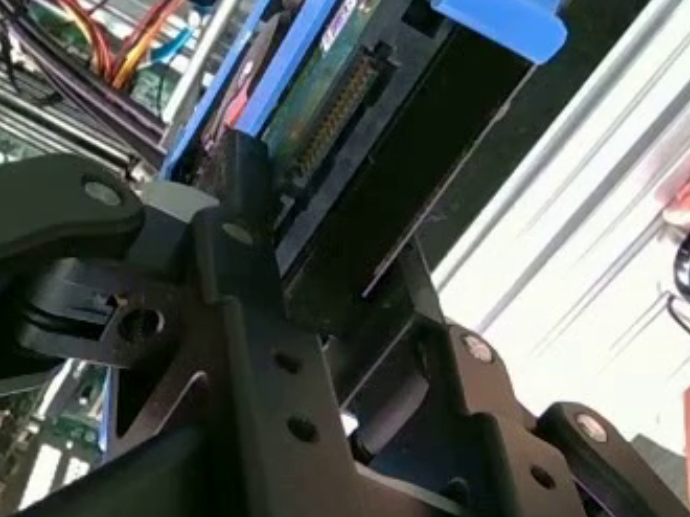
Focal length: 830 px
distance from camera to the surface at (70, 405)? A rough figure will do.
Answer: 50 centimeters
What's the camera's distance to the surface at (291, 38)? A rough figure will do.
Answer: 15 centimeters
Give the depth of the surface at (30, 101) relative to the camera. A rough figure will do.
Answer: 40 centimeters
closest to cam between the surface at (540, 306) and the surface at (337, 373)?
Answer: the surface at (337, 373)
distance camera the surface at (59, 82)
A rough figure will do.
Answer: 34 centimeters
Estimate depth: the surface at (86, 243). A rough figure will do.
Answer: 10 centimeters
